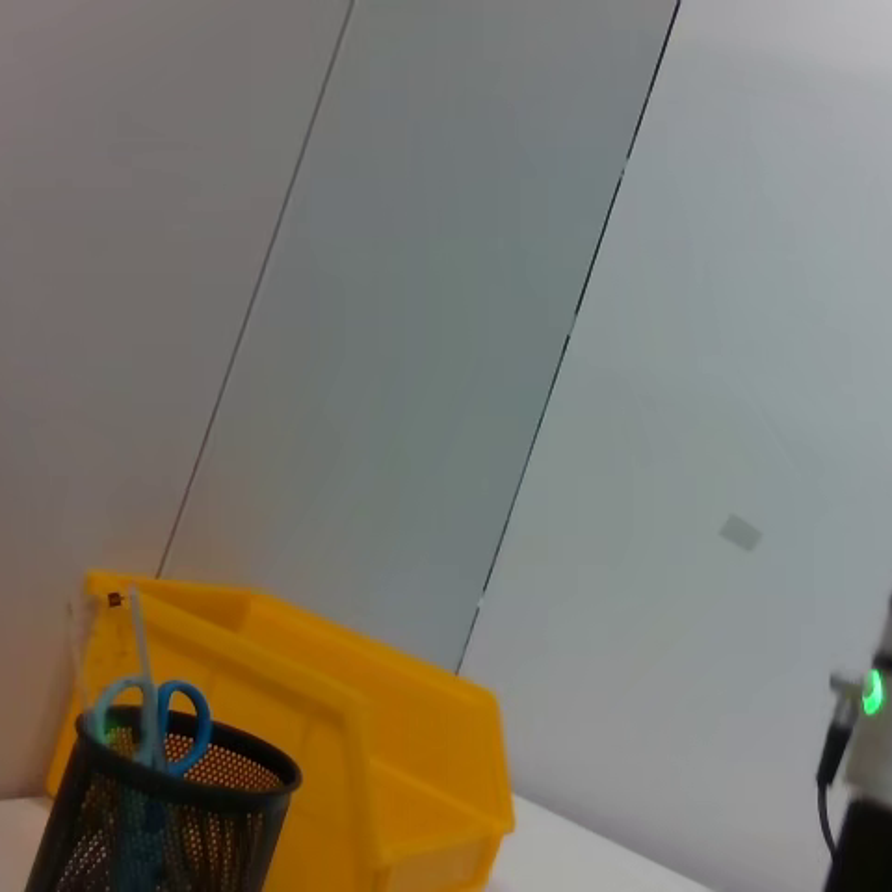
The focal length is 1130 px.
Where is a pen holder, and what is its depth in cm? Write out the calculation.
Pixel: (157, 809)
Edge pixels: (57, 794), (278, 837)
Span in pixels = √((278 - 57)² + (837 - 794)²) = 225 px
Actual span ≈ 7.6 cm
Distance = focal length · actual span / span in pixels = 1130 · 7.6 / 225 = 38.2 cm
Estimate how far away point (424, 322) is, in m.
0.807
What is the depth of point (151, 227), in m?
0.576
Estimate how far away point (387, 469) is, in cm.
81.9
